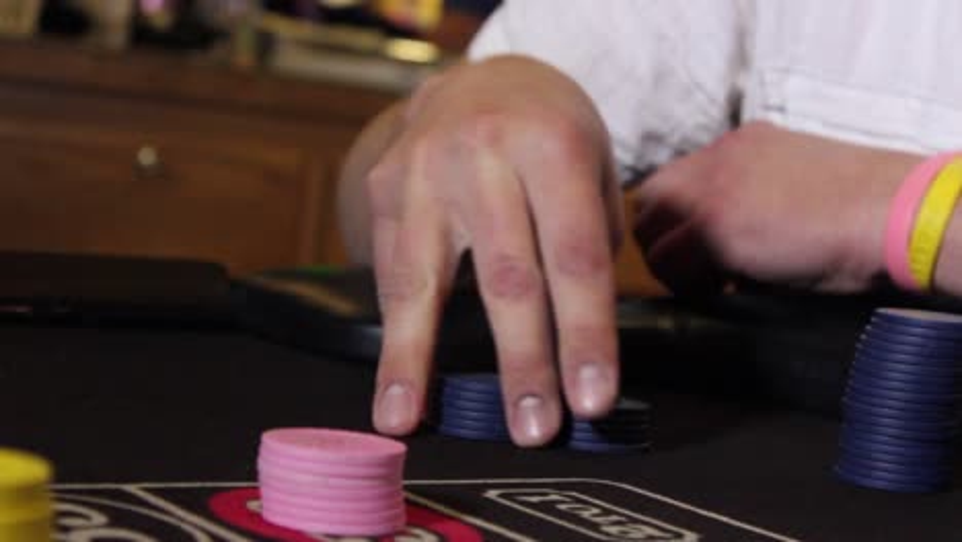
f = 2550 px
### Can you see whether the pink wristband at (907, 218) or the surface at (808, 81) is farther from the camera?
the surface at (808, 81)

### Which is nearer to us in this shot, the pink poker chip at (336, 491) or the blue poker chip at (882, 483)?
the pink poker chip

### Which one's further back, the surface at (712, 48) or the surface at (806, 370)?
the surface at (712, 48)

### How far is the surface at (928, 243) from me, looking through this camera in millimeters?
1049 mm

### Give me the direct distance from the pink wristband at (907, 218) to the blue poker chip at (882, 483). [millimeters]
195 mm

### How far is the surface at (806, 370) from the surface at (928, 243) in millimeters?
75 mm

